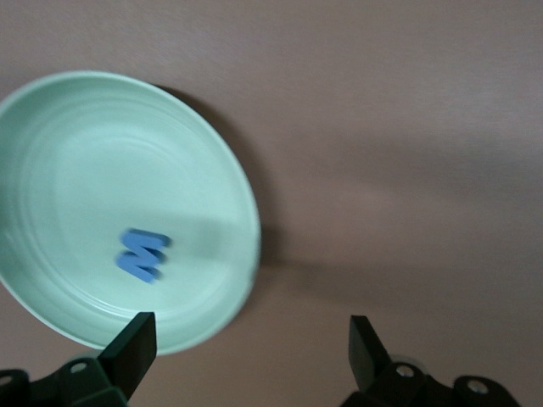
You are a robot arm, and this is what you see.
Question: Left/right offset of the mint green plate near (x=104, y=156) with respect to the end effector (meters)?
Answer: 0.107m to the left

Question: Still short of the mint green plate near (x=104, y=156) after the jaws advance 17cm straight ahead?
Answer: No

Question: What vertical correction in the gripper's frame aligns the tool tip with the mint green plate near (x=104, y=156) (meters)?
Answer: 0.092m up

